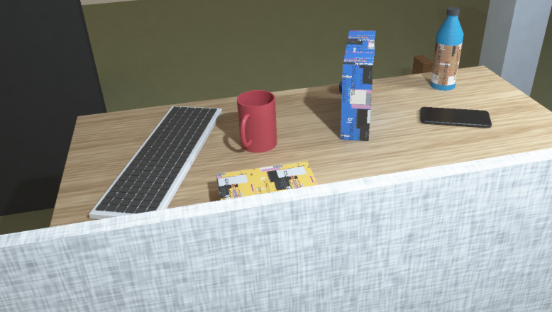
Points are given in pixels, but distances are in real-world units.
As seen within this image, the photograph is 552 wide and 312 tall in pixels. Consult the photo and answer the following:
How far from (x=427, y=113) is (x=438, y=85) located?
0.513 feet

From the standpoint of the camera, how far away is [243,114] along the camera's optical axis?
1.084m

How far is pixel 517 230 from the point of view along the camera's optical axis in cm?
63.2

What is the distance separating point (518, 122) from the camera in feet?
3.902

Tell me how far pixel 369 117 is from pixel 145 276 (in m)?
0.691

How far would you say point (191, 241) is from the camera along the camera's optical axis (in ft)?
1.756

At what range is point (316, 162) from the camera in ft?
3.548

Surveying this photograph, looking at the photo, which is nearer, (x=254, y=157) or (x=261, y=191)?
(x=261, y=191)

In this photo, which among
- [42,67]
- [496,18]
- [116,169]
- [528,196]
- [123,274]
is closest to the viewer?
[123,274]

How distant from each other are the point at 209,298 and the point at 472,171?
32.4 cm

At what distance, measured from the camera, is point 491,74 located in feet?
4.654

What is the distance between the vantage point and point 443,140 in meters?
1.136

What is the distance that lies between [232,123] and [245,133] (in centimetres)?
14.3

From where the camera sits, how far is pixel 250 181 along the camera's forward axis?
3.157 feet

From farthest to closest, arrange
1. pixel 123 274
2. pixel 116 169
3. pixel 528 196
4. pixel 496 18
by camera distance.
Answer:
1. pixel 496 18
2. pixel 116 169
3. pixel 528 196
4. pixel 123 274

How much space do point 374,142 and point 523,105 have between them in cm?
41.8

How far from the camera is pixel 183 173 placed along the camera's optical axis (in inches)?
41.04

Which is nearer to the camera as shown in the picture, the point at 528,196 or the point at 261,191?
the point at 528,196

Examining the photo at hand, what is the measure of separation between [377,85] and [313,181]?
0.538m

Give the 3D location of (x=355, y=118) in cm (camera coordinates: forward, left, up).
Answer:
(111.9, -17.3, 8.1)

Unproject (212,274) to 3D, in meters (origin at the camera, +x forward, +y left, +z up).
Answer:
(0.565, 0.069, -0.129)

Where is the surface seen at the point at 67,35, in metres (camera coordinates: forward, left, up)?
(1.953, 0.786, 0.452)
